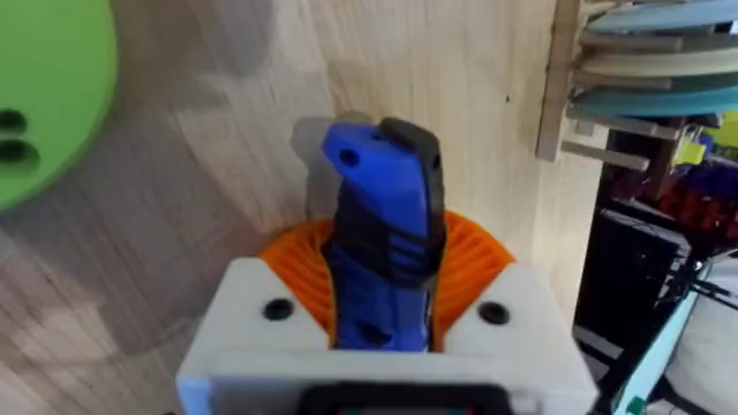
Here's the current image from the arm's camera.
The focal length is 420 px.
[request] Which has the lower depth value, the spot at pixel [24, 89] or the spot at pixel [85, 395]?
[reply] The spot at pixel [24, 89]
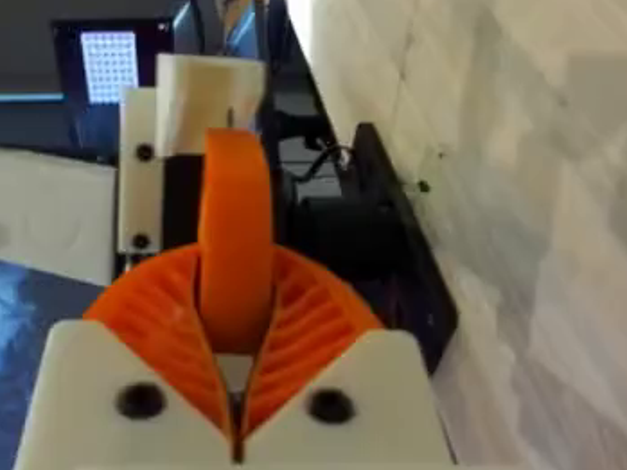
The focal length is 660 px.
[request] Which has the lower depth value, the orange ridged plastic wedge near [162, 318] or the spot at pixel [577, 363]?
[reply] The orange ridged plastic wedge near [162, 318]
